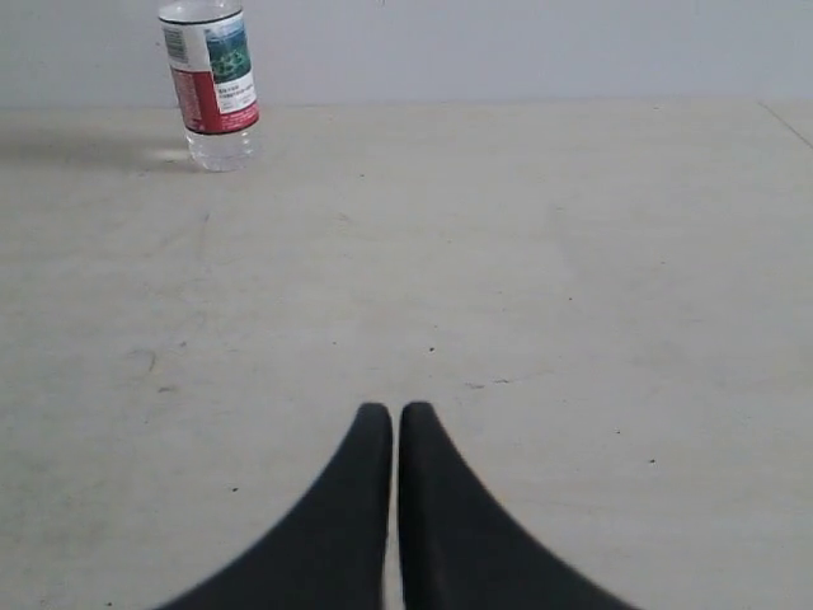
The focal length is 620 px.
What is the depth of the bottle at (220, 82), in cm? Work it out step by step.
True span ≈ 6.1 cm
Edge pixels: (176, 90), (251, 77)
Span in pixels = √((251 − 176)² + (90 − 77)²) = 76 px
Distance = focal length × true span / span in pixels = 620 × 6.1 / 76 = 49.8 cm
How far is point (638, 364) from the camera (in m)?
0.366
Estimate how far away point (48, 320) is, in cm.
40.7
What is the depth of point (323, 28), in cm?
61.8
